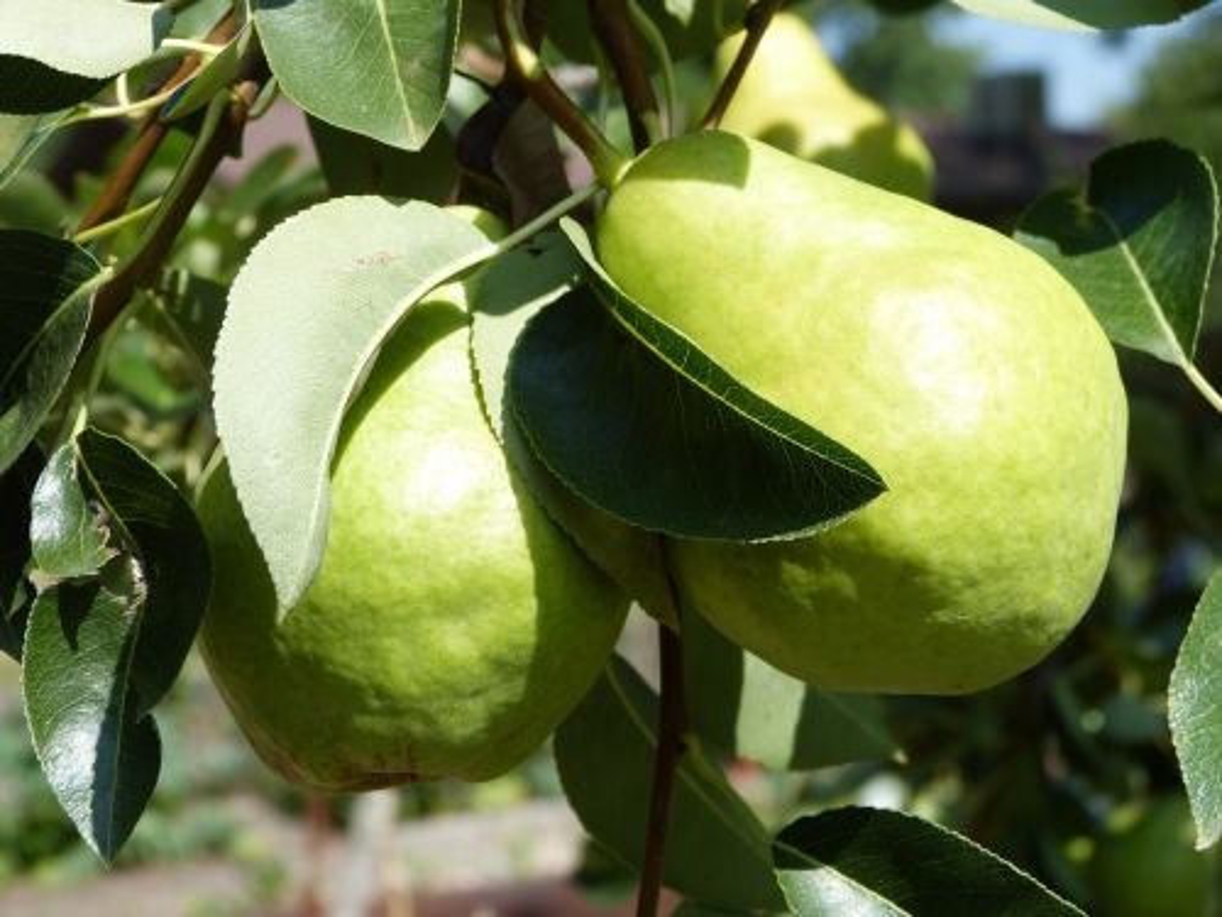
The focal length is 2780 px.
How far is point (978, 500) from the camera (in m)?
0.410
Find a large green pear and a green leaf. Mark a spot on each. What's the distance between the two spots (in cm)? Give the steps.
Large green pear: pixel (900, 402), depth ≈ 40.8 cm
Green leaf: pixel (111, 639), depth ≈ 43.1 cm
Gap in the image plane ≈ 12.5 cm
Depth gap = 43.1 − 40.8 = 2.3 cm
Total distance = √(gap in the image plane² + depth gap²) = √(12.5² + 2.3²) = 12.7 cm
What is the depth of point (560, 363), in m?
0.428
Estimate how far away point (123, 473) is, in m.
0.429
